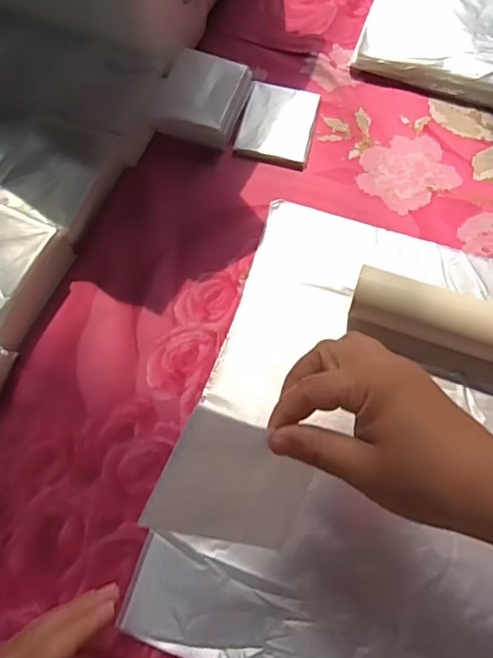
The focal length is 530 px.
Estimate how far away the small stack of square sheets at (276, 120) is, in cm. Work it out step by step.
Edge pixels: (286, 87), (268, 162)
Physical span: about 7.0 cm
Span in pixels = sqrt((286 - 268)^2 + (162 - 87)^2) = 77 px
Distance = focal length * physical span / span in pixels = 530 * 7.0 / 77 = 48.2 cm
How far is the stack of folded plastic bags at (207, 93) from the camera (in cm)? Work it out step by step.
Edge pixels: (214, 55), (187, 141)
Physical span: about 8.1 cm
Span in pixels = sqrt((214 - 187)^2 + (141 - 55)^2) = 90 px
Distance = focal length * physical span / span in pixels = 530 * 8.1 / 90 = 47.7 cm
